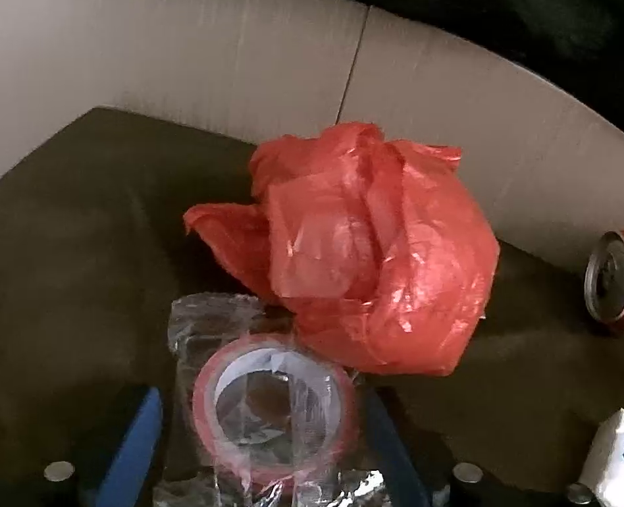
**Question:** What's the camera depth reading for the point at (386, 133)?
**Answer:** Seen from the camera, the point at (386, 133) lies at a depth of 8.6 inches.

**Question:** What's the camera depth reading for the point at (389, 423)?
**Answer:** Seen from the camera, the point at (389, 423) lies at a depth of 3.8 inches.

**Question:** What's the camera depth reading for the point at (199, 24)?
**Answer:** Seen from the camera, the point at (199, 24) lies at a depth of 7.8 inches.

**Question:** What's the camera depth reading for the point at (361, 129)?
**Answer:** Seen from the camera, the point at (361, 129) lies at a depth of 4.7 inches.

